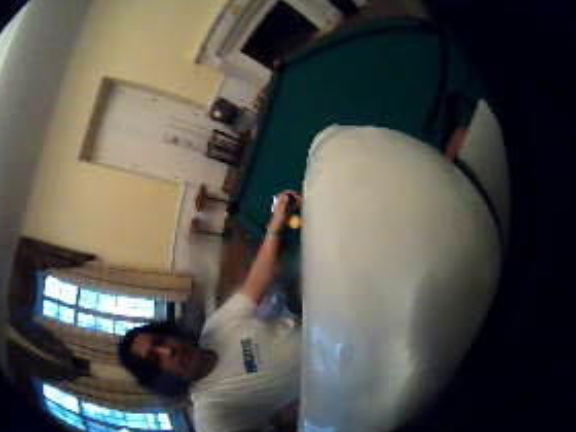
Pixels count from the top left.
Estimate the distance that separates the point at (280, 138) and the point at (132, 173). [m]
2.484 m.
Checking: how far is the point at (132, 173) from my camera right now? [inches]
64.3 in.
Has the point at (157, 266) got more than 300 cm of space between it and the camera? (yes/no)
No.
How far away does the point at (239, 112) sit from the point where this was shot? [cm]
221.3 cm.
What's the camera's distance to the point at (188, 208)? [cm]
230.7 cm.
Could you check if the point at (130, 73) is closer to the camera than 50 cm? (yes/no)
No.
